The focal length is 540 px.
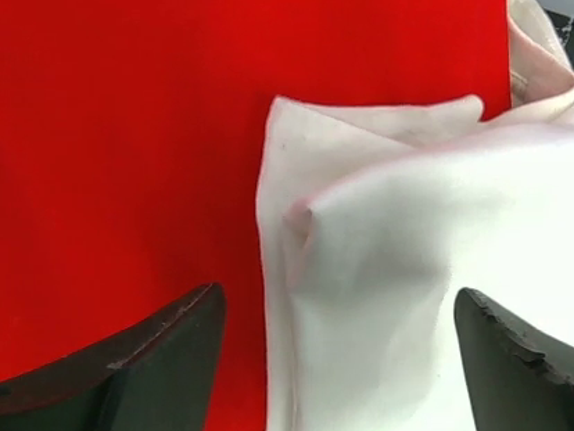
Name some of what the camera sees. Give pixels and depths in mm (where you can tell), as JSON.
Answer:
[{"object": "red t-shirt", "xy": [110, 106], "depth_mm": 171}, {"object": "cream t-shirt", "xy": [455, 356]}]

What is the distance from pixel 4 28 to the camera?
16.5 centimetres

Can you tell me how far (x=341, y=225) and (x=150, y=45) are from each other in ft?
0.262

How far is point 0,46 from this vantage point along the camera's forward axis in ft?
0.542

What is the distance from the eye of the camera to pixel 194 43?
0.172 m

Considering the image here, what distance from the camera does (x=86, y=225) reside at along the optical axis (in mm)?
172

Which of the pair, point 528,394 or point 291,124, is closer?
point 528,394

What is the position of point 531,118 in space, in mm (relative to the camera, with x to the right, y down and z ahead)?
(96, -38, 204)

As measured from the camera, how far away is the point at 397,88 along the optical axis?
0.626 ft

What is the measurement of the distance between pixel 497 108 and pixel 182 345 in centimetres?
16.1

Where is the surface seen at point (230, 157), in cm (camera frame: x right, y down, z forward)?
(-1.7, -1.8, 17.7)

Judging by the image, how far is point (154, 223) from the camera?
17.4 cm

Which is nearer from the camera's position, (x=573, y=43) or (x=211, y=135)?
(x=211, y=135)

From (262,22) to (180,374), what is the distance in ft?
0.373

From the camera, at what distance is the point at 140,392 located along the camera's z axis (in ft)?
0.306

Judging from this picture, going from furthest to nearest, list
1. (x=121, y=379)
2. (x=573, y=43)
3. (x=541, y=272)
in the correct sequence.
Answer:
1. (x=573, y=43)
2. (x=541, y=272)
3. (x=121, y=379)

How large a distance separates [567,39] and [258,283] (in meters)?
0.260

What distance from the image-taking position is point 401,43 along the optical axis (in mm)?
191
